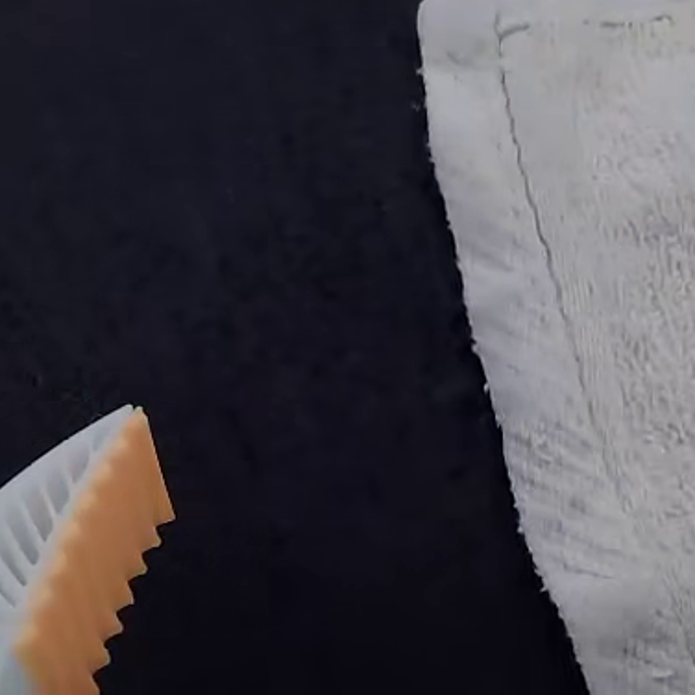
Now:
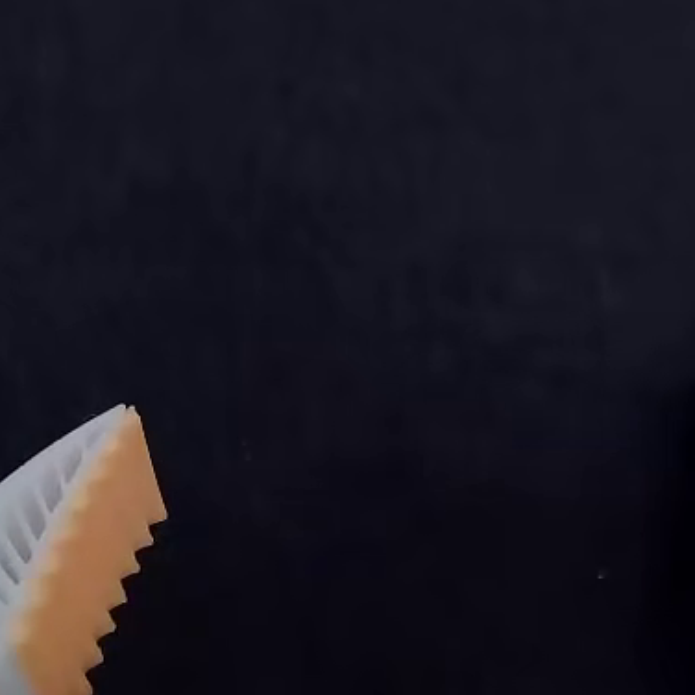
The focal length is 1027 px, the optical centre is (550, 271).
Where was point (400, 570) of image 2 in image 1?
out of view
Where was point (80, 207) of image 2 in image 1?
out of view
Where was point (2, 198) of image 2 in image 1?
out of view
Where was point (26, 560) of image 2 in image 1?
on the gripper
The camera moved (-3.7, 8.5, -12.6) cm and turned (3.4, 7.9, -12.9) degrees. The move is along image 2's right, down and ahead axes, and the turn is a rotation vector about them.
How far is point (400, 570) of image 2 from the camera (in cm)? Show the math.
Same point in image 1: out of view, so can't triangulate
Depth by eye ≈ 18.7 cm
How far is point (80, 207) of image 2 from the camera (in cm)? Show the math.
Same point in image 1: out of view, so can't triangulate
Depth by eye ≈ 19.8 cm
